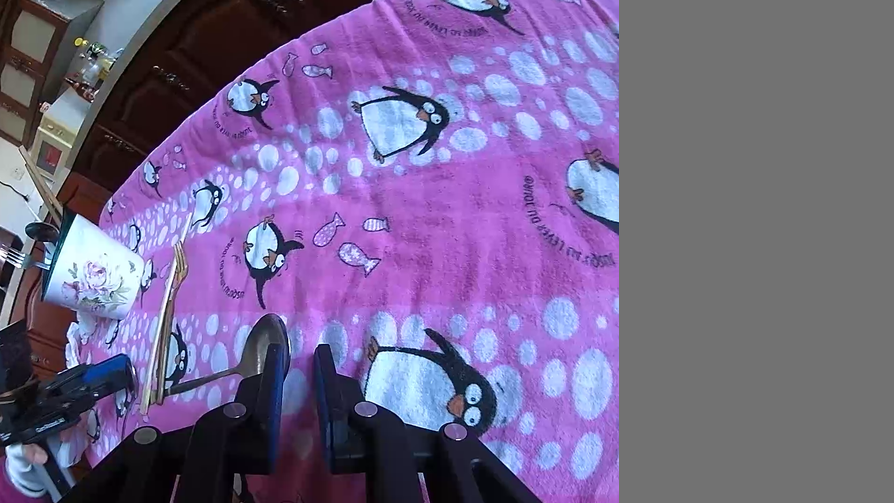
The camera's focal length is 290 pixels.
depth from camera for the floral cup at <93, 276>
9.9 inches
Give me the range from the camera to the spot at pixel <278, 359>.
4.2 inches
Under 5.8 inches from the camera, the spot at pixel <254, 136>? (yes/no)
no
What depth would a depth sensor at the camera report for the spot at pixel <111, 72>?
24.9 inches
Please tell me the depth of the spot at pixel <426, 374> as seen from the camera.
3.5 inches
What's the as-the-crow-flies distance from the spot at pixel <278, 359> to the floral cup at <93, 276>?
10.5 inches
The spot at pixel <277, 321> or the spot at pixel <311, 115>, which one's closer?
the spot at pixel <277, 321>
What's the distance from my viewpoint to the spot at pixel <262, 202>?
7.9 inches
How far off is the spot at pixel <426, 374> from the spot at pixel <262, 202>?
6.1 inches
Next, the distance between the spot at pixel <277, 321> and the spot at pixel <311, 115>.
5.4 inches
